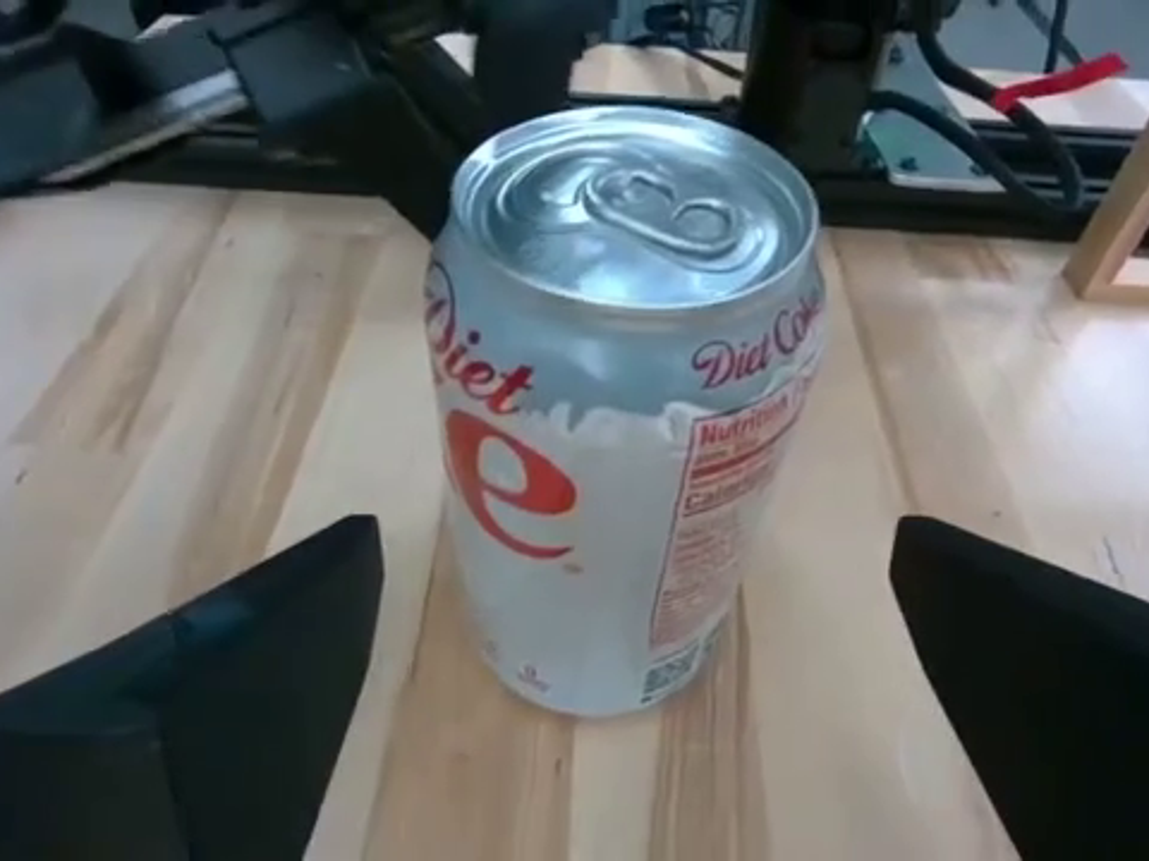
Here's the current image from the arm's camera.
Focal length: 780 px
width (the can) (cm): 5.7
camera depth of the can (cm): 11.1
